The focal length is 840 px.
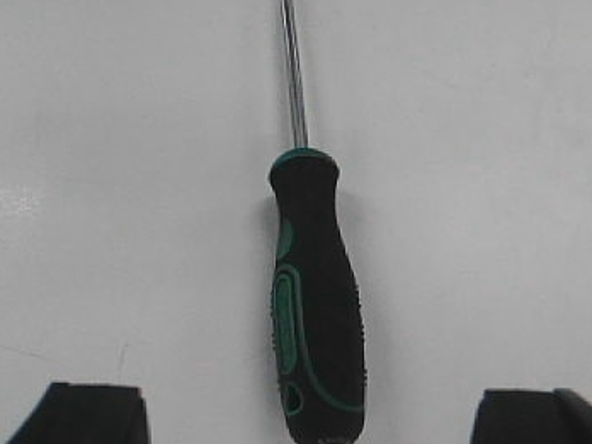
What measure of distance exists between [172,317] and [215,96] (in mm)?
99

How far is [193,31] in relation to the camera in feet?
1.22

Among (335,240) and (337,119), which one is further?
(337,119)

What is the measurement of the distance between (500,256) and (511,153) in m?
0.05

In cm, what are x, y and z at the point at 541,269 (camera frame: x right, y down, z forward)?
(9.1, 1.8, 31.1)

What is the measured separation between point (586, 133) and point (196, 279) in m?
0.17

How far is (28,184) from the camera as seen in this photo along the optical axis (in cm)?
33.9

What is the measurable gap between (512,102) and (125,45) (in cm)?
16.8

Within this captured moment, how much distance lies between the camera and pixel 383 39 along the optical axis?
366mm

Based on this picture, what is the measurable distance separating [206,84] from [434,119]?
97 millimetres

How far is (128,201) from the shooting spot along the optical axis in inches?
13.13

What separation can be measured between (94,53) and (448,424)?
215 millimetres

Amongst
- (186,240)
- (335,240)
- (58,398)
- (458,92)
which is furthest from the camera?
(458,92)

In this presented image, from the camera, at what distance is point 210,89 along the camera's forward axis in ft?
1.17

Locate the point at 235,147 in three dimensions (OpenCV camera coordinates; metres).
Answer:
(-0.024, -0.030, 0.344)

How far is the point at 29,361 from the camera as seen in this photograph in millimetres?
305

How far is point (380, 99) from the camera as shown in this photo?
0.35m

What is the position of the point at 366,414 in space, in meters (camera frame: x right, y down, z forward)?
(0.024, 0.066, 0.291)

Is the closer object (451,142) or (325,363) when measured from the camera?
(325,363)

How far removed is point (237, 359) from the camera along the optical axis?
0.990 feet

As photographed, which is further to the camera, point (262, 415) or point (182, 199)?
point (182, 199)

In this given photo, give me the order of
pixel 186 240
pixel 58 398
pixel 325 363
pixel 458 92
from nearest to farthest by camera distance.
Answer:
pixel 58 398 → pixel 325 363 → pixel 186 240 → pixel 458 92

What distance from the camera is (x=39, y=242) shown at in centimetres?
32.7
